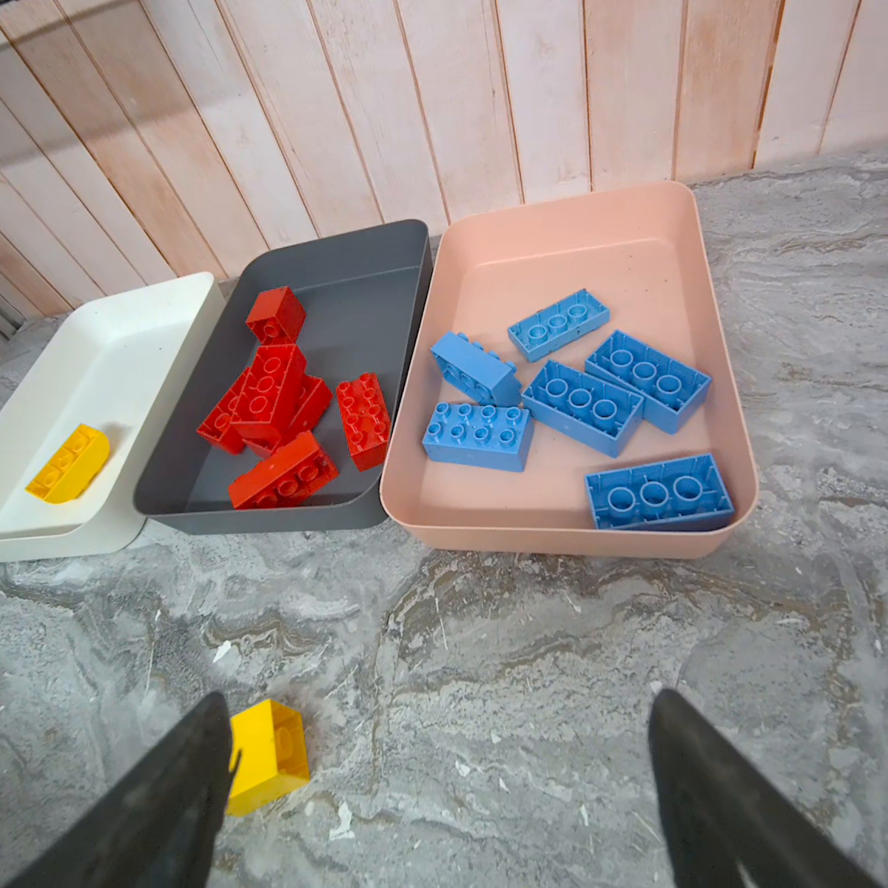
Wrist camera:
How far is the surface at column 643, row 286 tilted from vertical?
Approximately 89 deg.
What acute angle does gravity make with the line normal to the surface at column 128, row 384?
Approximately 1 deg.
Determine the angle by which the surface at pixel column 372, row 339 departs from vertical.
Approximately 90 deg.
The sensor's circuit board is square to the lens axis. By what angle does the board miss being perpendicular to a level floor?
Approximately 50 deg.
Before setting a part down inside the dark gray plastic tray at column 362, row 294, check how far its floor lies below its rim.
Approximately 3.8 cm.
